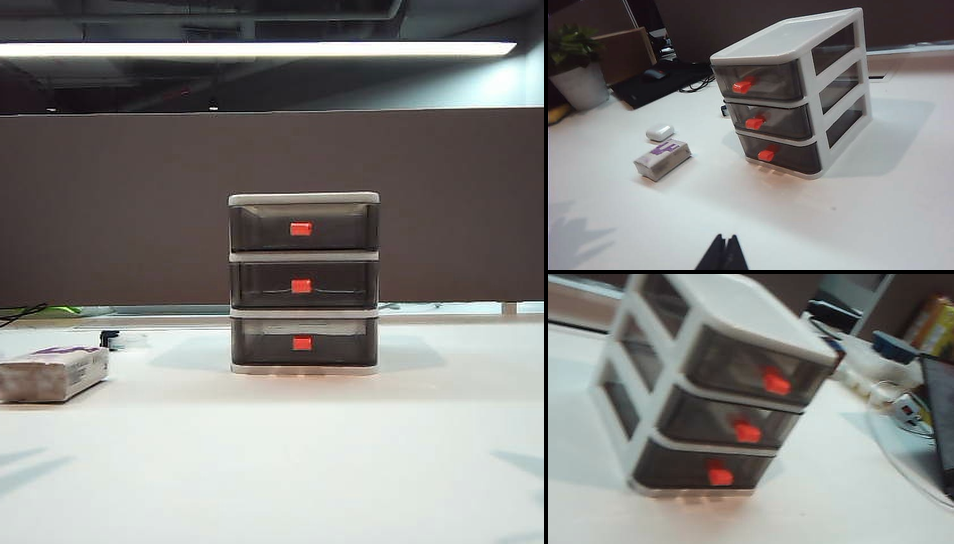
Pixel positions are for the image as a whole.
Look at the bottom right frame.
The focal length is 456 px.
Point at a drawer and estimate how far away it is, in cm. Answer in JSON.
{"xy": [717, 379], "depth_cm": 33.9}
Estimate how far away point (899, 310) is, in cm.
108.5
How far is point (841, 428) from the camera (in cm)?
73.0
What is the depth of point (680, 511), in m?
0.379
